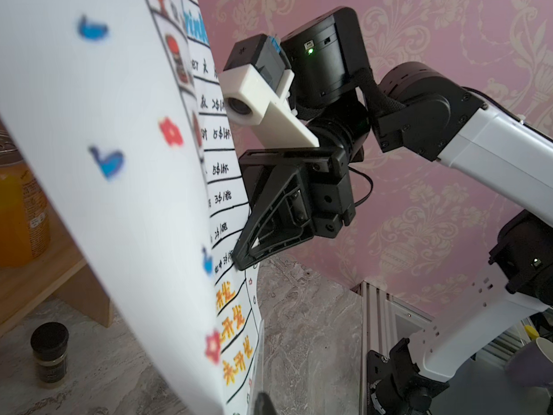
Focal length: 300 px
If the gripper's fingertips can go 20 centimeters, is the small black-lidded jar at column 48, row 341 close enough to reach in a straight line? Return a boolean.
False
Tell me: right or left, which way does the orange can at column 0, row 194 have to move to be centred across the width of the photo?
right
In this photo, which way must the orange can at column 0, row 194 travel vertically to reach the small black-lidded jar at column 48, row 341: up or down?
down
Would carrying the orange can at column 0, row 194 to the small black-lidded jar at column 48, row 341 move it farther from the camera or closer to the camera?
farther
